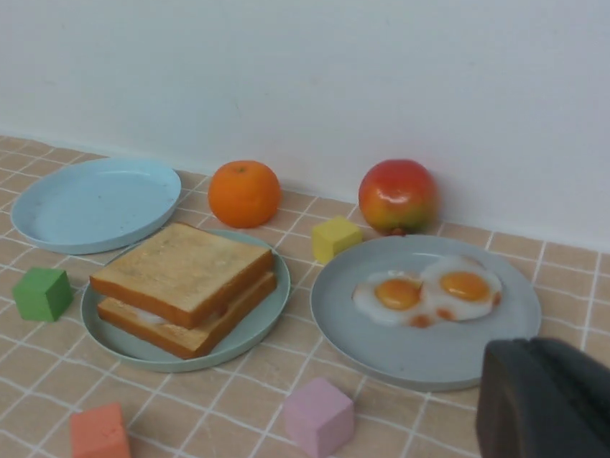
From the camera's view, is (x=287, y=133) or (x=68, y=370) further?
(x=287, y=133)

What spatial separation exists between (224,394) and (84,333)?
0.498 feet

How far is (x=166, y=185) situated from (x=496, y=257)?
0.381 metres

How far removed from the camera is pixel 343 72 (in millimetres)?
654

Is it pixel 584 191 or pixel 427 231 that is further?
pixel 427 231

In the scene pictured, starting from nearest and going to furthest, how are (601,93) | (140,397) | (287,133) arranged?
(140,397), (601,93), (287,133)

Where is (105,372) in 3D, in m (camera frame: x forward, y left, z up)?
(0.527, 0.163, -0.118)

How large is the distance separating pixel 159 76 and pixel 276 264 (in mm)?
289

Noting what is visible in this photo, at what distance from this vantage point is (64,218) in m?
0.726

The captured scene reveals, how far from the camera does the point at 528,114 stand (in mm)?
601

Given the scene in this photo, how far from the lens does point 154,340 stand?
0.542 metres

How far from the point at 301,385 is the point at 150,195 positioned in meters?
0.343

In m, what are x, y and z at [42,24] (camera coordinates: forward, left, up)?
(0.789, 0.323, 0.252)

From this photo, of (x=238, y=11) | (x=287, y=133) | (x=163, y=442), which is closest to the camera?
(x=163, y=442)

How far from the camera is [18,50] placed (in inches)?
32.73

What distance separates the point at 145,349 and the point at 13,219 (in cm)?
26.0

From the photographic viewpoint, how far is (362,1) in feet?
1.990

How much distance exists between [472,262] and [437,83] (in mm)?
170

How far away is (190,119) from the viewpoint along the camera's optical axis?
2.523 feet

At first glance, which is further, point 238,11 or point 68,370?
point 238,11

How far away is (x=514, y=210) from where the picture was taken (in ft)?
2.152

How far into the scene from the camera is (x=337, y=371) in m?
0.517

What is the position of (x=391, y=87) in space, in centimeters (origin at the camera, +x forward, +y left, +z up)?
(64.0, -8.4, 13.8)
